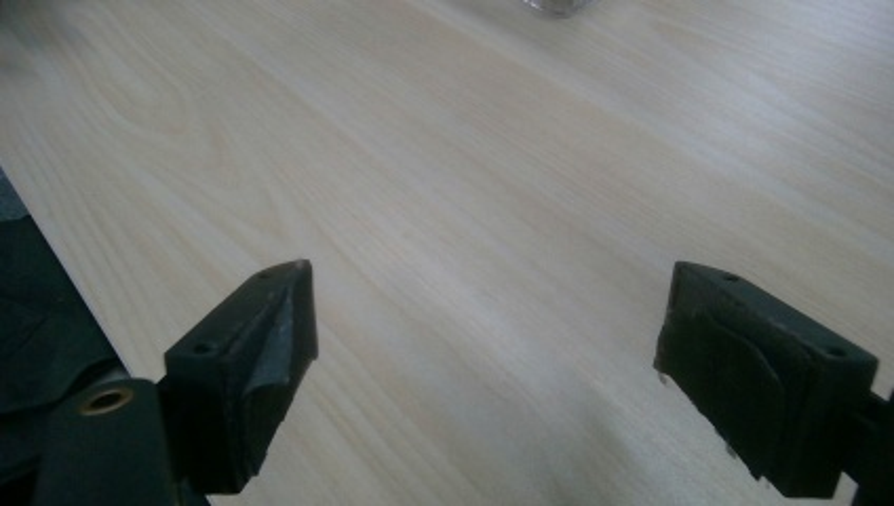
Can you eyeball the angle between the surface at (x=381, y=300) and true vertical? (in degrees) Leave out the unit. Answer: 90
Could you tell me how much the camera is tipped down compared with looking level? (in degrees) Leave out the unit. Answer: 60
